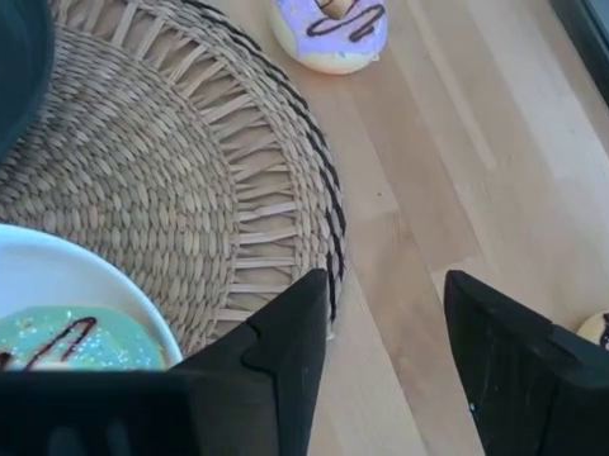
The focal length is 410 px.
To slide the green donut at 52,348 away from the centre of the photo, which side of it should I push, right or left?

Right.

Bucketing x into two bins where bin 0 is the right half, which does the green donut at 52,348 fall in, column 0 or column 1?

Column 1.

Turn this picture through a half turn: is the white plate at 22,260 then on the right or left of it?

Right.

